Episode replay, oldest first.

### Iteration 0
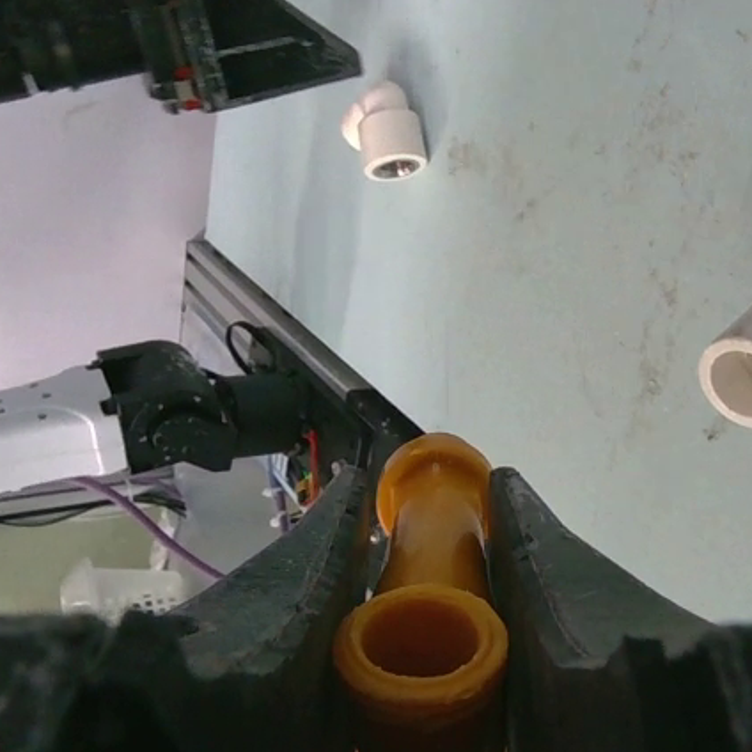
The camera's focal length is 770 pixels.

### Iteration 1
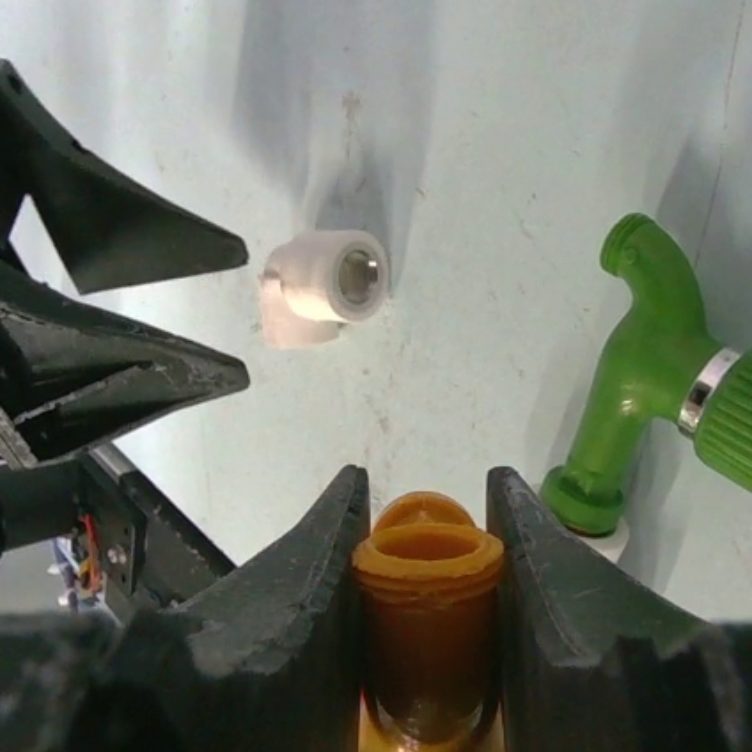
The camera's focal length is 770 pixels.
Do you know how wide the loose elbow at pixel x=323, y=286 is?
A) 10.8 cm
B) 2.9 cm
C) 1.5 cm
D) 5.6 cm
D) 5.6 cm
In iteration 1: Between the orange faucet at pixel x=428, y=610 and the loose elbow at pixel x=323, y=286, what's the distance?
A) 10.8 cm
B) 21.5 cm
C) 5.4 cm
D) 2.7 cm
B) 21.5 cm
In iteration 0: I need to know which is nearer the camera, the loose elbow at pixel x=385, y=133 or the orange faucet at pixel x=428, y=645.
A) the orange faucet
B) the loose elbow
A) the orange faucet
